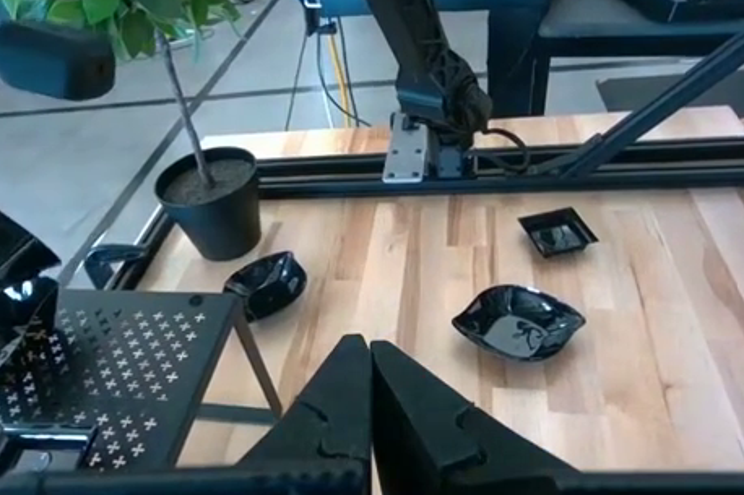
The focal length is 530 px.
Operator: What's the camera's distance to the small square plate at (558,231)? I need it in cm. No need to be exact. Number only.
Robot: 56
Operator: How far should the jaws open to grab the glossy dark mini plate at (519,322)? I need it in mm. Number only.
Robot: 86
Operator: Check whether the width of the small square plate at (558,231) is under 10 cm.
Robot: Yes.
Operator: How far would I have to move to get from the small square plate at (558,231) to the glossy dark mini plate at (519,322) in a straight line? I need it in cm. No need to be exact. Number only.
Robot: 15
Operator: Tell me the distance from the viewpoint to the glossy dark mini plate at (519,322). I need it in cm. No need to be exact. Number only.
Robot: 47
